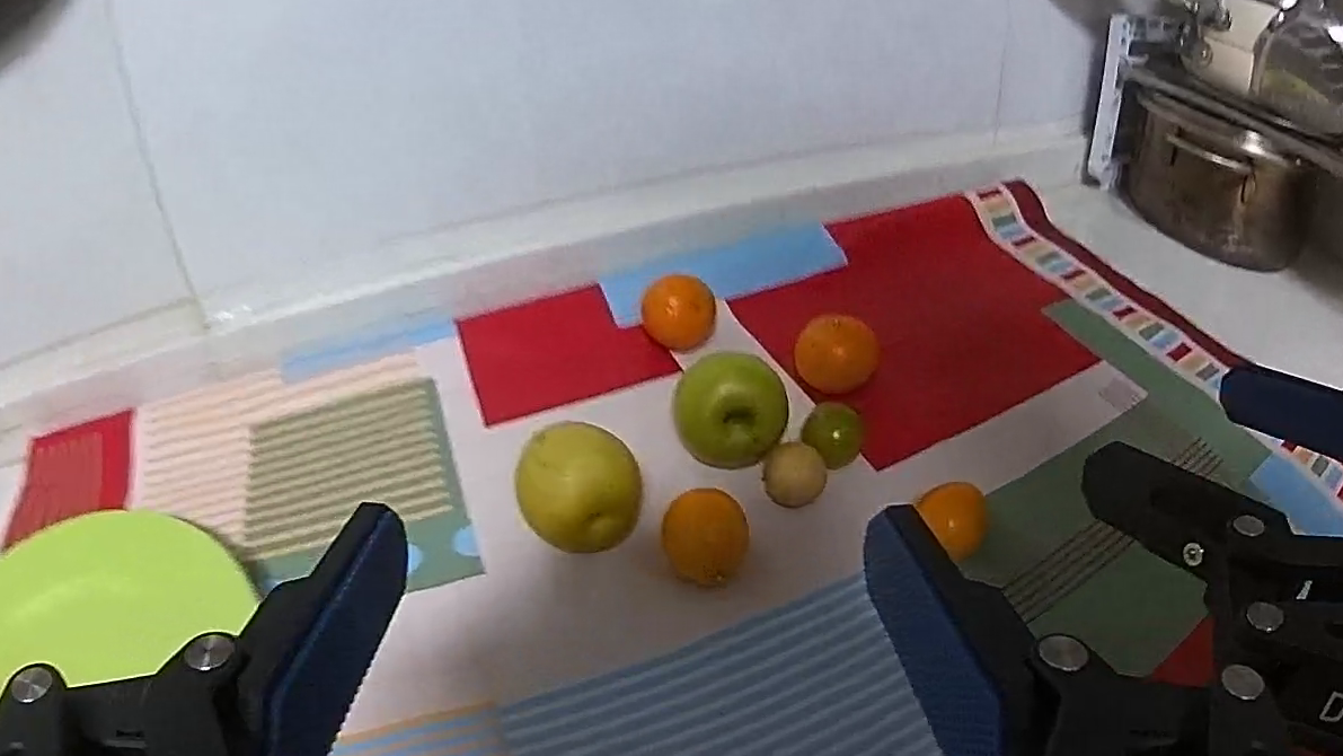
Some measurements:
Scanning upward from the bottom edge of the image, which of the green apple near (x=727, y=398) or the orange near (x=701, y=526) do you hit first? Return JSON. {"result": "the orange"}
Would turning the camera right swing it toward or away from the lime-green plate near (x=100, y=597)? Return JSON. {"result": "away from"}
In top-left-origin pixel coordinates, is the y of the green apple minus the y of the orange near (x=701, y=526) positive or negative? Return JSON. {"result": "negative"}
